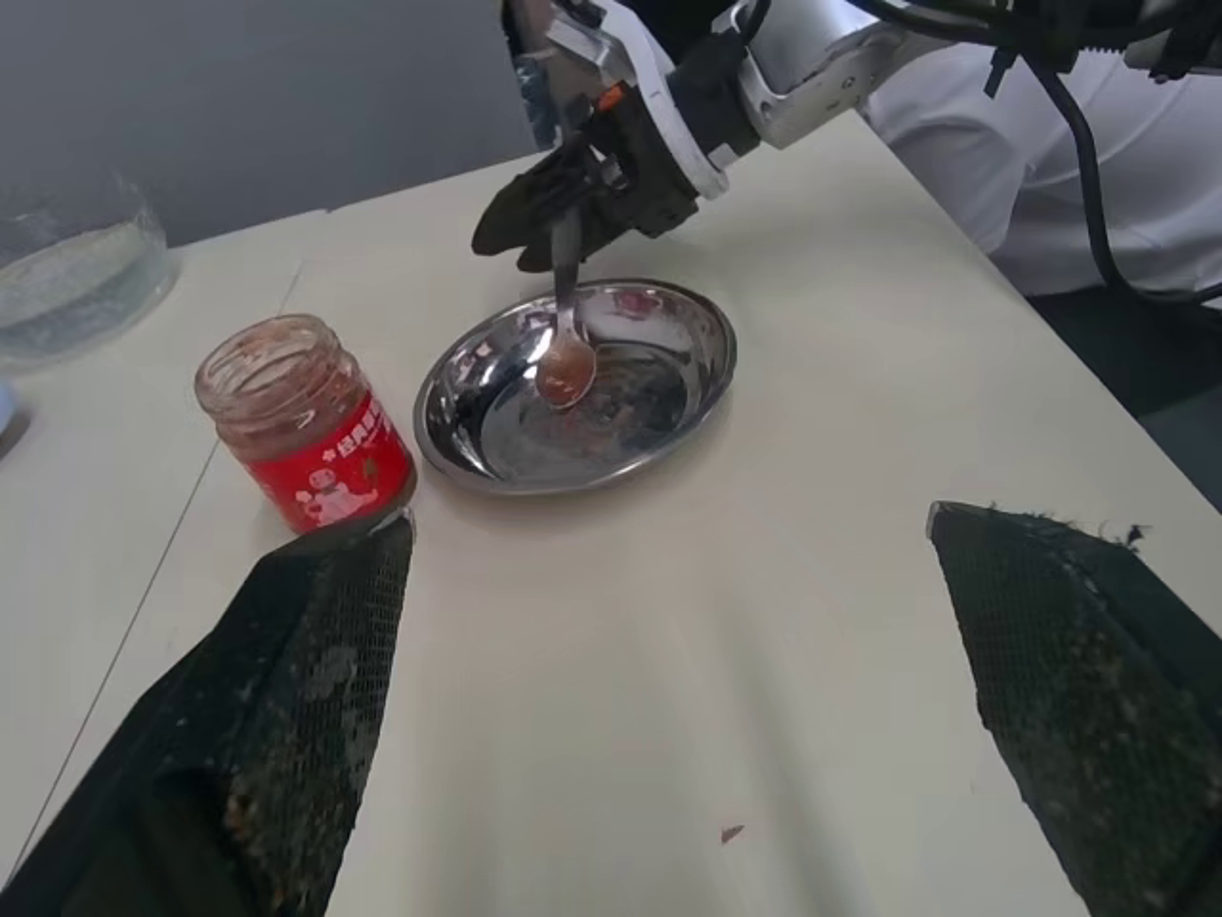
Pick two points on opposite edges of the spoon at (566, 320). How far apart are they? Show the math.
True size ≈ 9.0 cm
Edges: (566, 214), (566, 407)
Size in pixels = 407 − 214 = 193 px
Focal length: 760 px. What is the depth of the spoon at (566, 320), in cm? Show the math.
Distance from the camera = focal length × true size ÷ size in pixels = 760 × 9.0 ÷ 193 = 35.4 cm
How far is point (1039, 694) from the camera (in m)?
0.076
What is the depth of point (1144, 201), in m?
0.450
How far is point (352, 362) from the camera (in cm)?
28.7
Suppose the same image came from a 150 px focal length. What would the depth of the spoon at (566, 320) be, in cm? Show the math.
Distance from the camera = focal length × true size ÷ size in pixels = 150 × 9.0 ÷ 193 = 7.0 cm
